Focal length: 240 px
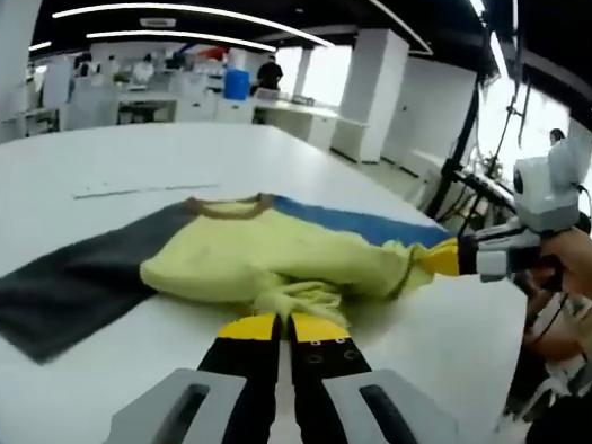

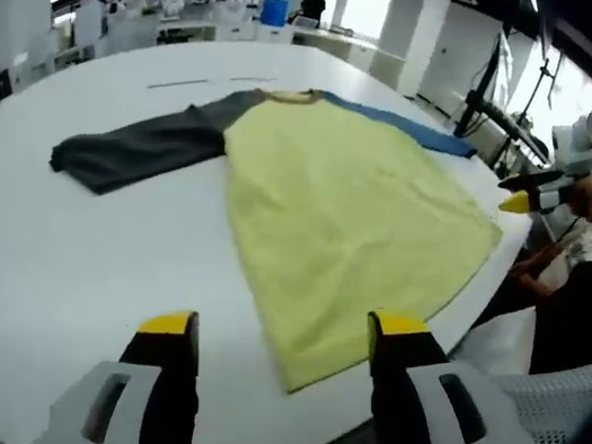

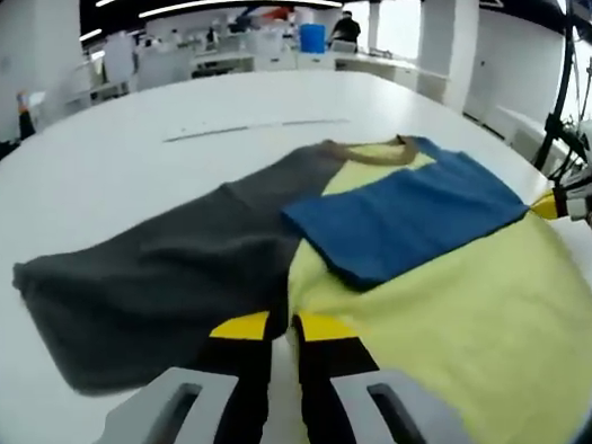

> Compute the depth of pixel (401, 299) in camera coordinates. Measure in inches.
5 inches
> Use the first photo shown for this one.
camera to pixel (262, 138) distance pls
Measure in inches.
33 inches
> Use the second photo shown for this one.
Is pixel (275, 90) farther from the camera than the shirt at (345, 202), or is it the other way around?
Pixel (275, 90)
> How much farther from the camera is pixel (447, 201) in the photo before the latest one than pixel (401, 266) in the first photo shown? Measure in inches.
3 inches
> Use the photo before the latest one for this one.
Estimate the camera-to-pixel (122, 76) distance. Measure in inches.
16 inches
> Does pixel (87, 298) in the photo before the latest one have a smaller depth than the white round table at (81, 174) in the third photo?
Yep
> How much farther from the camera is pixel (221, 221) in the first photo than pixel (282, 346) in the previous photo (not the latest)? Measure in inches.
7 inches
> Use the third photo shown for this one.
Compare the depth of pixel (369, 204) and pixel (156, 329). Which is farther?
Pixel (369, 204)
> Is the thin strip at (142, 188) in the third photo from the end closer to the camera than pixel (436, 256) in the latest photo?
Nope
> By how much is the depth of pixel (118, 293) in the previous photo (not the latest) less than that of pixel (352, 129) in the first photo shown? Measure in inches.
149 inches
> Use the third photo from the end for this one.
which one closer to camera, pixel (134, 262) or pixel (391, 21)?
Pixel (134, 262)
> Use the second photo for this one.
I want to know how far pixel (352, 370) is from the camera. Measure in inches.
5 inches
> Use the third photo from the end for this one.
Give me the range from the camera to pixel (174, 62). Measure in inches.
176 inches
